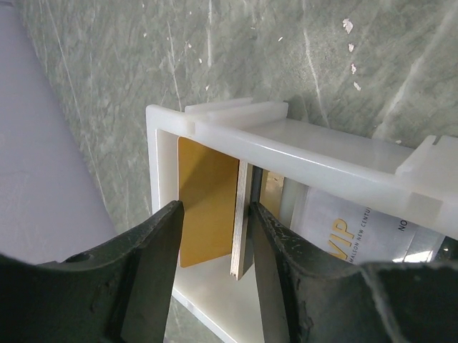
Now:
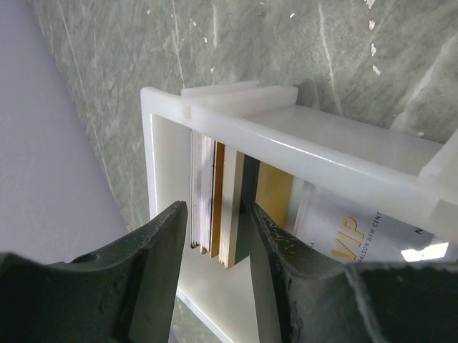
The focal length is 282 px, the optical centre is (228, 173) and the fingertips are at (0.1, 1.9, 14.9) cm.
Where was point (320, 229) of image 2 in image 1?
[314, 232]
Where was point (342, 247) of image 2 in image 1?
[334, 248]
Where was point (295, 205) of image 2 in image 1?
[289, 210]
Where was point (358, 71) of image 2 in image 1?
[341, 87]
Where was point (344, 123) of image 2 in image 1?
[331, 133]
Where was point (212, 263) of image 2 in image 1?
[212, 270]
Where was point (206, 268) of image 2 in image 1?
[207, 276]
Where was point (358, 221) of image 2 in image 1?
[347, 223]
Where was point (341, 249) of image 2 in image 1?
[334, 250]
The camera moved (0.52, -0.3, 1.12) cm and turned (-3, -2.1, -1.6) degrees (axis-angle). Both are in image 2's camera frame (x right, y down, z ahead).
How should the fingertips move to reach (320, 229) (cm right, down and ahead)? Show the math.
Same point in image 1: (314, 232)
Lens distortion: small
With the camera's turn undone = (314, 232) rotated by (3, 2.1, 1.6) degrees = (323, 220)
Shift in y = 220 − 229 = -9 px, too small to triangulate
Depth ≈ 15.3 cm
Right of the camera = (x − centre x) × depth ÷ focal length = (320 − 228) × 15.3 ÷ 282 = 5.0 cm
Down from the camera = (y − centre y) × depth ÷ focal length = (229 − 173) × 15.3 ÷ 282 = 3.0 cm
Offset = (right, down, depth) − fingertips = (5.0, 3.0, 15.3) − (0.1, 1.9, 14.9) = (4.9, 1.1, 0.4) cm
Between the fingers? maybe
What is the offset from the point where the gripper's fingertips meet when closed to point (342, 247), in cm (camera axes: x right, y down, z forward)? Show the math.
Same point in image 1: (334, 248)
Lens distortion: small
With the camera's turn undone = (334, 248) rotated by (3, 2.1, 1.6) degrees = (343, 236)
Shift in y = 236 − 247 = -11 px
Pixels from centre = 236 − 173 = 63 px
Depth = (focal length × move down − pixels from centre × move ahead) ÷ shift = (282 × (-0.3) − 63 × 1.12) ÷ (-11) = (-84.6 − 70.56) ÷ (-11) = -155.16 ÷ (-11) = 14.1 cm
Right of the camera = (x − centre x) × depth ÷ focal length = (342 − 228) × 14.1 ÷ 282 = 5.7 cm
Down from the camera = (y − centre y) × depth ÷ focal length = (247 − 173) × 14.1 ÷ 282 = 3.7 cm
Offset = (right, down, depth) − fingertips = (5.7, 3.7, 14.1) − (0.1, 1.9, 14.9) = (5.6, 1.8, -0.8) cm
Between the fingers? no
